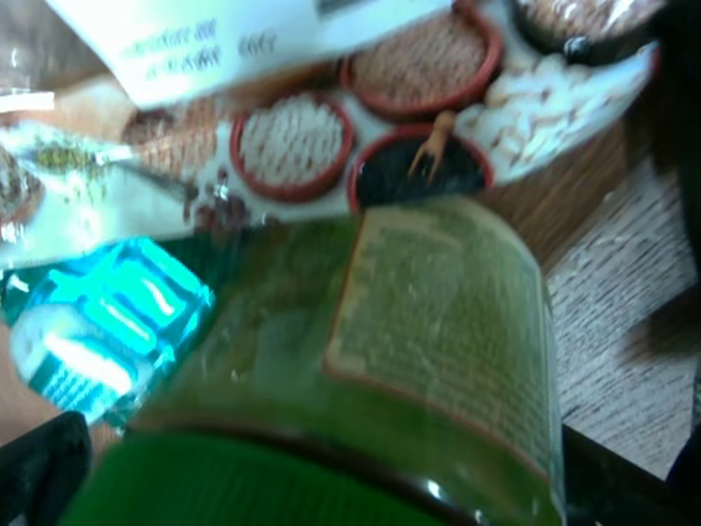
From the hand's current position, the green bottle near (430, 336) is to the right.
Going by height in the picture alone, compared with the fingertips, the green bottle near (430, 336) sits higher.
